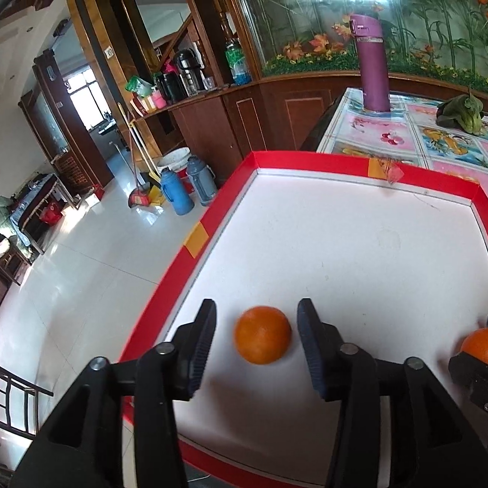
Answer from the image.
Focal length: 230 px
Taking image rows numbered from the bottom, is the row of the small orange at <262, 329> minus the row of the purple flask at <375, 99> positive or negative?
negative
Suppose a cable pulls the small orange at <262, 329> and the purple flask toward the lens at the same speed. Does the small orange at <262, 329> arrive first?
yes
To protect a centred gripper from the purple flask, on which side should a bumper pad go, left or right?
right
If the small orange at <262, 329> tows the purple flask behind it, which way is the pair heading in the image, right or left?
left
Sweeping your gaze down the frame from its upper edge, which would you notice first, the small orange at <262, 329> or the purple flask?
the purple flask
